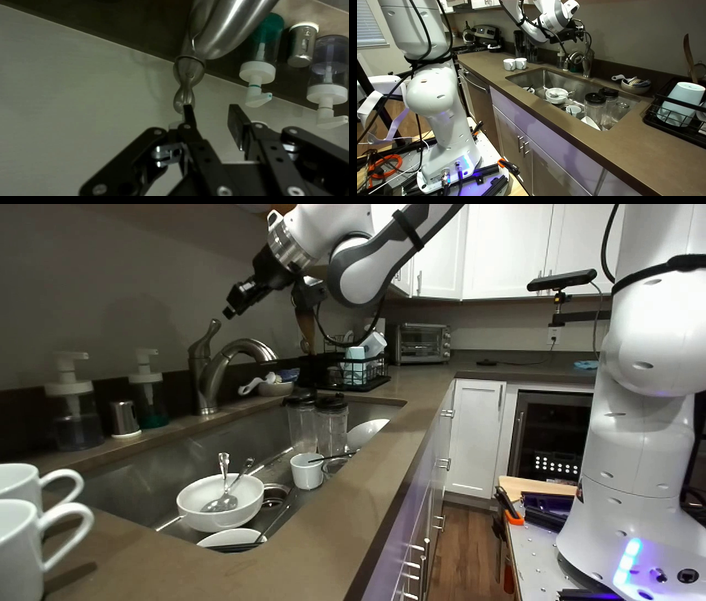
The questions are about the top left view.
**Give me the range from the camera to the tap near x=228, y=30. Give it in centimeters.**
14.1 centimeters

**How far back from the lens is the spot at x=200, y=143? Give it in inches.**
4.0 inches

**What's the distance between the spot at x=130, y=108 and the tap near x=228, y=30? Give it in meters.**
0.298 meters

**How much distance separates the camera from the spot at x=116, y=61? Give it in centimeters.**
40.3 centimeters

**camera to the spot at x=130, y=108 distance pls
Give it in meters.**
0.401 meters

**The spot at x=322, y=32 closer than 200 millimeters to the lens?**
no

